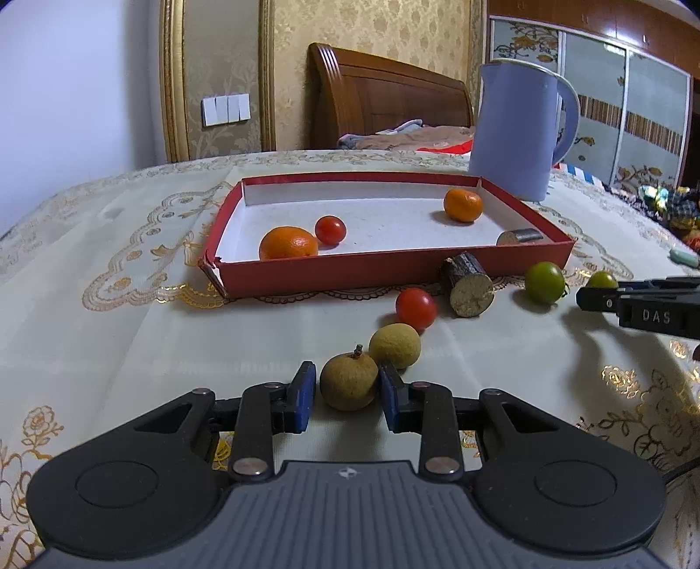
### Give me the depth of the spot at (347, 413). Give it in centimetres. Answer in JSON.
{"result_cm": 14.9}

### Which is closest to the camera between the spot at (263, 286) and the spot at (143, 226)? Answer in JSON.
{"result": "spot at (263, 286)"}

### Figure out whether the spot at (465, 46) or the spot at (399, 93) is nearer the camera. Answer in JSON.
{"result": "spot at (399, 93)"}

